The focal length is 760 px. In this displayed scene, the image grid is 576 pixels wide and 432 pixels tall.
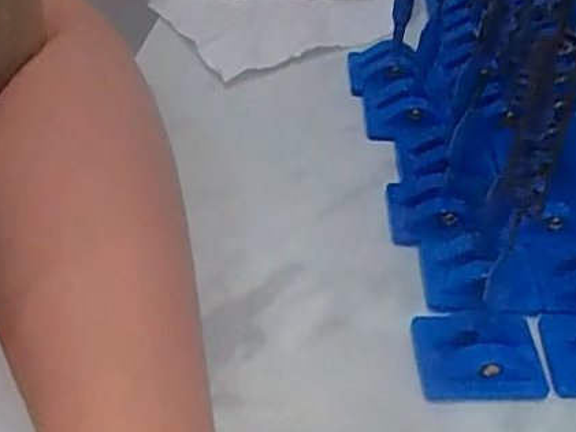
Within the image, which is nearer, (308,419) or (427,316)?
(308,419)

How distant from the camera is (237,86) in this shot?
39.7cm

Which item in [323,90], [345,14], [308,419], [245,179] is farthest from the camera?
[345,14]

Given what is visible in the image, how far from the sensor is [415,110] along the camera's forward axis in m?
0.37

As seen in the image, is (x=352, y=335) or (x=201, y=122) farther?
(x=201, y=122)

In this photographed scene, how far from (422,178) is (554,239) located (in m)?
0.06

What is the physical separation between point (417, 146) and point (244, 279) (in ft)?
0.36

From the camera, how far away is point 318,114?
1.277 ft

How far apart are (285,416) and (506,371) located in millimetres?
80

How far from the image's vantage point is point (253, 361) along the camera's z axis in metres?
0.28

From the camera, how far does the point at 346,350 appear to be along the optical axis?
289mm

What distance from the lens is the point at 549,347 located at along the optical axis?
11.10 inches

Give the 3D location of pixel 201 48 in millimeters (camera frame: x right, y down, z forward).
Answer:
(-47, -91, 413)

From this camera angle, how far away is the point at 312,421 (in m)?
0.26

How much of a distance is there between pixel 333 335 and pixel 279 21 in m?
0.22

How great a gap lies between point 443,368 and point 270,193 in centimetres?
11.7

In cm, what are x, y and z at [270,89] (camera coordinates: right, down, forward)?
(-0.9, -6.6, 39.9)

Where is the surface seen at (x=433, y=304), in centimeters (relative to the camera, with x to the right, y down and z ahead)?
(5.6, 3.4, 29.8)

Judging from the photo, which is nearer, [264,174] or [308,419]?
[308,419]

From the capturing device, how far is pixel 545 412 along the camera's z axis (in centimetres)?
27.1

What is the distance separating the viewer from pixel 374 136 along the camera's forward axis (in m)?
0.38

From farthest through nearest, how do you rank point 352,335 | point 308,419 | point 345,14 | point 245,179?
point 345,14 > point 245,179 > point 352,335 > point 308,419

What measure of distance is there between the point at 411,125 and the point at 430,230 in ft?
0.23
